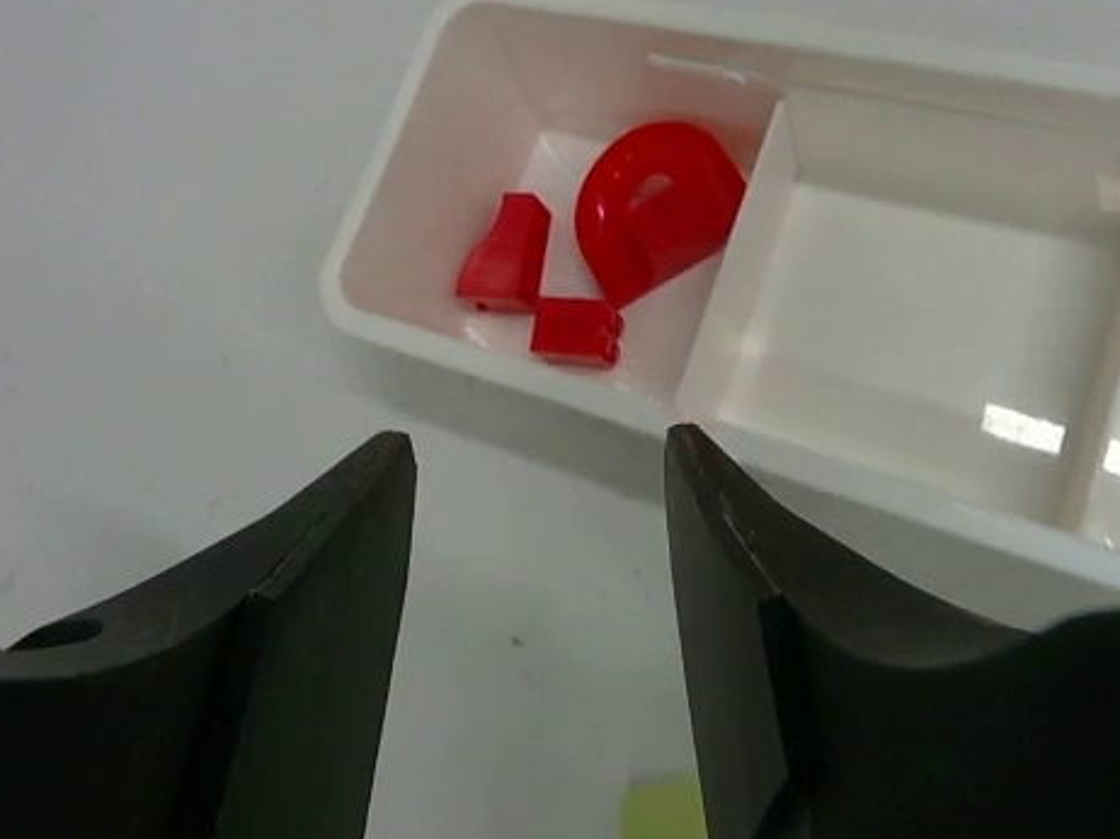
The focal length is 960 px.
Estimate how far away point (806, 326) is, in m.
0.25
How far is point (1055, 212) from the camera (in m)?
0.23
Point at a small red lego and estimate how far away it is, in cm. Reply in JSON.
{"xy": [500, 280], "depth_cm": 26.6}
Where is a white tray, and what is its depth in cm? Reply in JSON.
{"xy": [1016, 306], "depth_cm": 23.7}
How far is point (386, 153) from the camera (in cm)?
23.9
